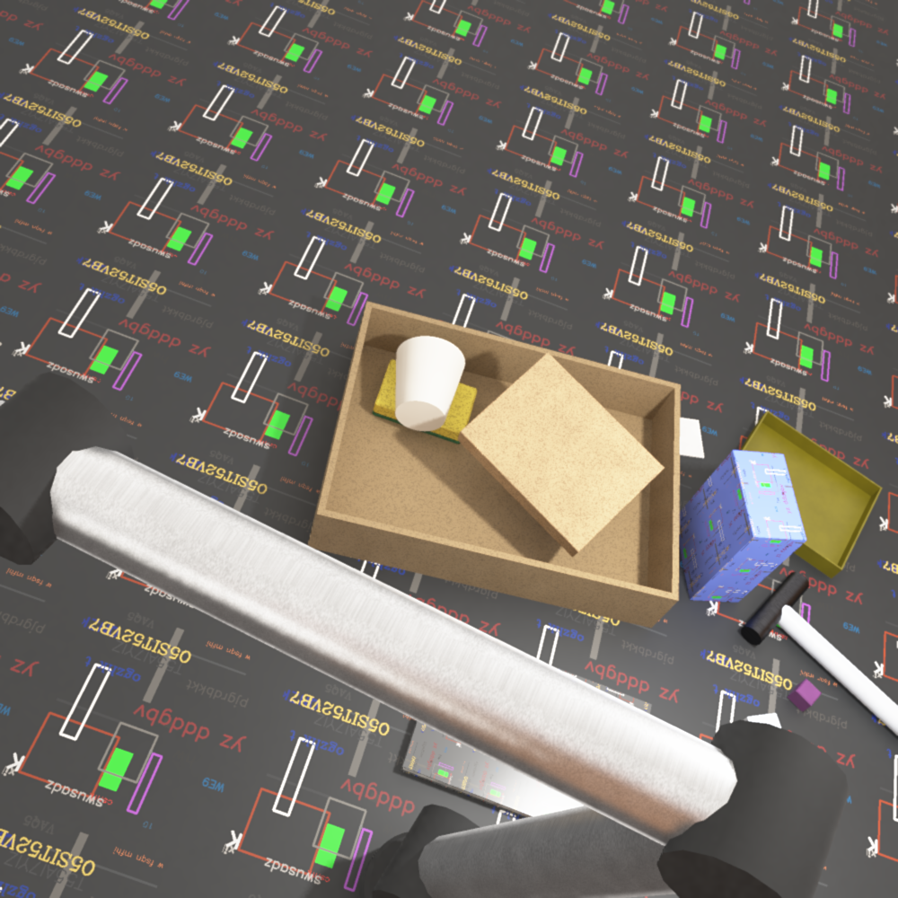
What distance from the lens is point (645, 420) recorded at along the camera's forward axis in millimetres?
1385

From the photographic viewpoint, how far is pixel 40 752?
99.5 cm

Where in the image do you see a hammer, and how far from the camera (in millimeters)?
[815,646], 1239 millimeters

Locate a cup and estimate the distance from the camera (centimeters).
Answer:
(426, 382), 123.7 centimeters

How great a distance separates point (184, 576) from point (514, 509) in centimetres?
69.8

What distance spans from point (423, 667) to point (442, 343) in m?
0.721

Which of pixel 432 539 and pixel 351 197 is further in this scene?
pixel 351 197

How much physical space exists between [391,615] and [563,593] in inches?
24.14

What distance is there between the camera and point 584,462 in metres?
1.190

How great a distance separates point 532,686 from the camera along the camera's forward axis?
0.586 meters

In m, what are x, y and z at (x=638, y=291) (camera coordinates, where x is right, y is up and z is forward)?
(0.267, 0.222, 1.514)

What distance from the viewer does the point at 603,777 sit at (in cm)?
57.4

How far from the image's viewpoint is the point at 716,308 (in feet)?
5.030

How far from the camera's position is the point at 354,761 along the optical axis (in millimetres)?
1061

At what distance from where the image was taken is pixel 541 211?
1.554m

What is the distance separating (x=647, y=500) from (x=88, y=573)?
2.136 ft

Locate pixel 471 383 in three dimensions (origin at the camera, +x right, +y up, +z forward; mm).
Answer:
(29, 82, 1348)

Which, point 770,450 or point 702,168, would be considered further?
point 702,168

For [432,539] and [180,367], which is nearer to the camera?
[432,539]
